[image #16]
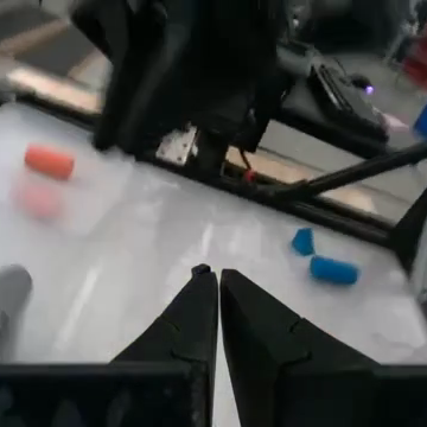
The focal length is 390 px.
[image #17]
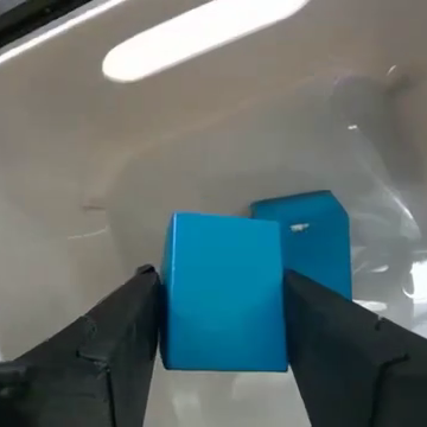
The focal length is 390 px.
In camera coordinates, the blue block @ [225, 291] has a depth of 3.8 in.
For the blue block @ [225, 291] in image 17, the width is 1.2 in.
